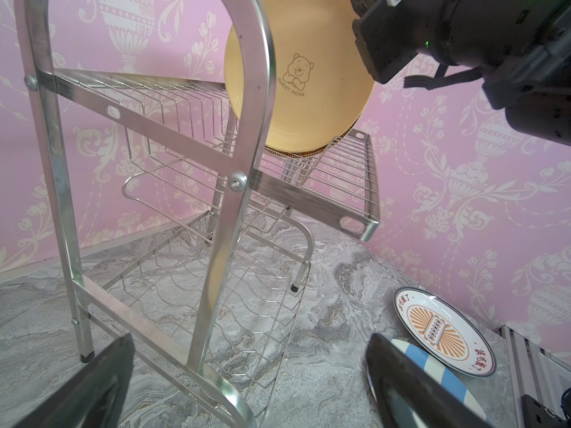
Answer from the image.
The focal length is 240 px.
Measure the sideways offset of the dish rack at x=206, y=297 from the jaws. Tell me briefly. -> Maybe 3.1cm left.
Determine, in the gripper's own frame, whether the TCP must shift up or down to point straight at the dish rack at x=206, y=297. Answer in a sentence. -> The gripper should go down.
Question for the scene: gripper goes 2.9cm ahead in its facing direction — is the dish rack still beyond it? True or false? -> True.
